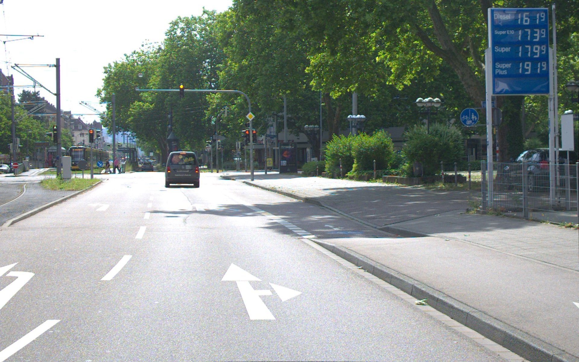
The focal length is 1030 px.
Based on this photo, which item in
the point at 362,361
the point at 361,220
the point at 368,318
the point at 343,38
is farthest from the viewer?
the point at 343,38

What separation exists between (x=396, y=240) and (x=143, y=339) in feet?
29.0

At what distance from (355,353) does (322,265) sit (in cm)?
638

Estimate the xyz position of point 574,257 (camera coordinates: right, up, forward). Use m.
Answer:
(3.66, -1.01, 13.16)

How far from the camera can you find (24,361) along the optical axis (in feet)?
25.1

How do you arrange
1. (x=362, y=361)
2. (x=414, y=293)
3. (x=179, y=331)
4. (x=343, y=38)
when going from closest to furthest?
(x=362, y=361), (x=179, y=331), (x=414, y=293), (x=343, y=38)

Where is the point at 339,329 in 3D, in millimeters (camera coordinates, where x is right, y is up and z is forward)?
(459, -1347, 9220)

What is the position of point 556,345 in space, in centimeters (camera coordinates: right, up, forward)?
(203, -126, 779)

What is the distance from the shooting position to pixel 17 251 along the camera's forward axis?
1569cm

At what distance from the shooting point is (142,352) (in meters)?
7.97

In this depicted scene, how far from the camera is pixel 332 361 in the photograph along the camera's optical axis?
7721 millimetres

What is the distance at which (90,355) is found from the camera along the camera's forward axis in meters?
7.79

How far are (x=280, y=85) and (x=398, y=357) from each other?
2716 inches

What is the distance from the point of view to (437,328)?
9.29m

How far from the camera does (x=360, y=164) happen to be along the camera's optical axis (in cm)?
5908

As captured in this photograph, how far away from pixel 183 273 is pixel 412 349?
5.55 meters

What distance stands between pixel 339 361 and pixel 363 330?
4.46ft

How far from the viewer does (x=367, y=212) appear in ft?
87.2

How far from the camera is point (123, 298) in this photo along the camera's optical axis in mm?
10978

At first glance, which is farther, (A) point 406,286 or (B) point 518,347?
(A) point 406,286

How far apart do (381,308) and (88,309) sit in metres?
2.90

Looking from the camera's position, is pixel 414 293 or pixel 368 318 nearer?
pixel 368 318

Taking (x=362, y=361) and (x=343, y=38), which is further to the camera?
(x=343, y=38)
